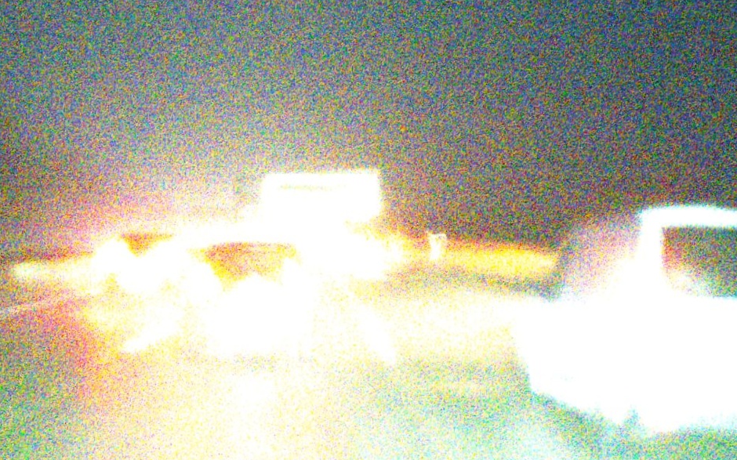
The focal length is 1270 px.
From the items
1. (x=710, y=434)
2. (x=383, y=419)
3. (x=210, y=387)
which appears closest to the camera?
(x=710, y=434)

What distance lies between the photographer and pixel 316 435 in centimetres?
1003

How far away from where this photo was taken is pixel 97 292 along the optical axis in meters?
26.9

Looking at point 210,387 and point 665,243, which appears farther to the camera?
point 210,387

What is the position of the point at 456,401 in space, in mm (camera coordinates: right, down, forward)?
(859, 1594, 12358)

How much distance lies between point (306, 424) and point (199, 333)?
12.8ft

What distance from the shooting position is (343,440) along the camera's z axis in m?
10.1

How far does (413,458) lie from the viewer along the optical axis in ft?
30.4

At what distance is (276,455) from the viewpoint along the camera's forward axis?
9194 millimetres

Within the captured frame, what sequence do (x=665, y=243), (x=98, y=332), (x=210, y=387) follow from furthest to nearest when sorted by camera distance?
(x=98, y=332), (x=210, y=387), (x=665, y=243)

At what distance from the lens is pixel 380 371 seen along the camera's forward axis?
14621 millimetres

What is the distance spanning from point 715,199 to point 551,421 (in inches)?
144

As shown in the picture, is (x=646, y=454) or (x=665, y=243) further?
(x=665, y=243)

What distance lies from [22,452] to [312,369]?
17.7 feet

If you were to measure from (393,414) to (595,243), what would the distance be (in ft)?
8.08

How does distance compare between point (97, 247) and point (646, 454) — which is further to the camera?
point (97, 247)

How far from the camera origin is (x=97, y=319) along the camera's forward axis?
1060 inches

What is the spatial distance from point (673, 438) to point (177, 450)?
366 centimetres

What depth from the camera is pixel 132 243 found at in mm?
26875

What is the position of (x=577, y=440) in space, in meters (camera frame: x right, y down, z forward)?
(1.69, 1.62, 10.32)

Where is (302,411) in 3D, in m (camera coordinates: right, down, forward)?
(-0.60, 1.56, 11.37)

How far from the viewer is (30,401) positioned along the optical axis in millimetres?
12159

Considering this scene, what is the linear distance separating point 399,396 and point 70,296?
15772 mm
